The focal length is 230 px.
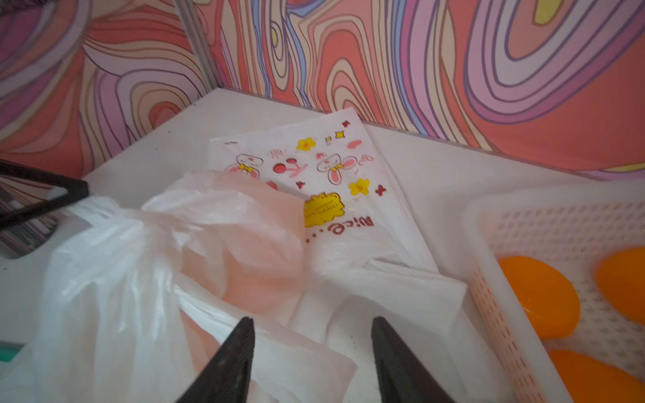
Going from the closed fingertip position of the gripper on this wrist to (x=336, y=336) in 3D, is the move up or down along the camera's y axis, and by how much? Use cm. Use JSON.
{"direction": "down", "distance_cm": 9.4}

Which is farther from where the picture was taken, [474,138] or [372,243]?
[474,138]

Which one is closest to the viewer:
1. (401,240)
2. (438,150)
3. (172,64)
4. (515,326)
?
(515,326)

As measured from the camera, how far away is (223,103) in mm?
645

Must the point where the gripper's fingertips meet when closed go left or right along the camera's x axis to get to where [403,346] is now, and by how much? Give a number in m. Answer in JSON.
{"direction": "right", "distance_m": 0.030}

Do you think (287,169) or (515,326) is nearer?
(515,326)

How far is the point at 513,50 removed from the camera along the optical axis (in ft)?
1.148

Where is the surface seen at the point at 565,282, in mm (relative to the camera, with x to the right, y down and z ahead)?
(249, 74, 220)

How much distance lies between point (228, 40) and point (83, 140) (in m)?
0.428

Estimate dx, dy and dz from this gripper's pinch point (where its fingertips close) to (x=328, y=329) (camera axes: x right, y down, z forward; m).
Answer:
(0.019, 0.090, 0.169)

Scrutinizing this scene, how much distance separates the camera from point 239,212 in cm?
23.2

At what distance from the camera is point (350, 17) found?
439 mm

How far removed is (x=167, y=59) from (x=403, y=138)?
0.653 m

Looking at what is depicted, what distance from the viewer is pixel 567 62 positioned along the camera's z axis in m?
0.329

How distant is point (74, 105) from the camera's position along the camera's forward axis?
1.638 feet

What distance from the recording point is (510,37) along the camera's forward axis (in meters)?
0.344

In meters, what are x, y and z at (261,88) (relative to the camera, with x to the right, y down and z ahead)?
(-0.148, -0.315, 0.673)

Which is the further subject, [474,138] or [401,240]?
[474,138]

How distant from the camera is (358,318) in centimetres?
26.7

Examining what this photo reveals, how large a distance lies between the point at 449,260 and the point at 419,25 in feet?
1.217

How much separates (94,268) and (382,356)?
198 millimetres

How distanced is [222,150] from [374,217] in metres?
0.357

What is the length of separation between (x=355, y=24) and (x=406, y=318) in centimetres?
48.5

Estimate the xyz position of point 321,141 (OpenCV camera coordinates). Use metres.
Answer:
(0.022, -0.118, 0.477)

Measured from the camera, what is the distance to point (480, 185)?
0.376m

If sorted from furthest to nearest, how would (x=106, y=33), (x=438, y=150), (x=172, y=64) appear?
1. (x=172, y=64)
2. (x=106, y=33)
3. (x=438, y=150)

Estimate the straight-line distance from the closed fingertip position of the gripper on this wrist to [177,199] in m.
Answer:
0.187
